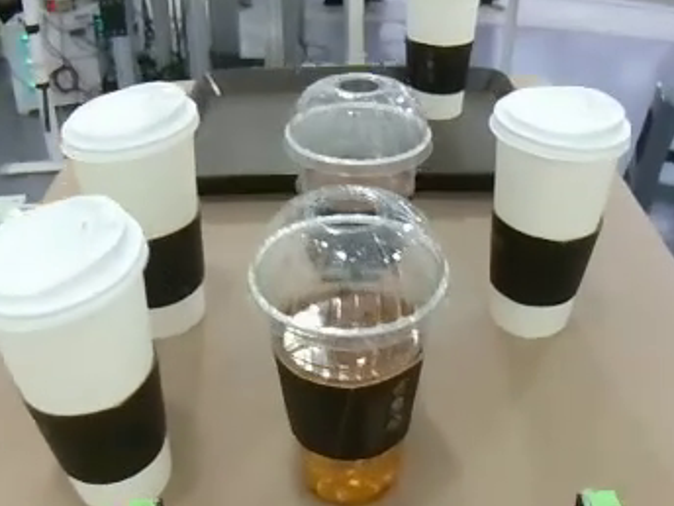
I'd like to know which is nearer the camera: the spot at pixel (635,53) or the spot at pixel (394,308).
Answer: The spot at pixel (394,308).
Need the closer of the spot at pixel (259,352) and the spot at pixel (306,303) to the camera.
Answer: The spot at pixel (306,303).
How far would I have to move to get from the spot at pixel (394,308) to the spot at pixel (306,303) in a straight line? [centimeters] Round it.
Answer: 4 cm.
How long would a straight line from the spot at pixel (345,136) to the spot at pixel (390,234) be? [centimeters] Round it.
Answer: 13 cm.
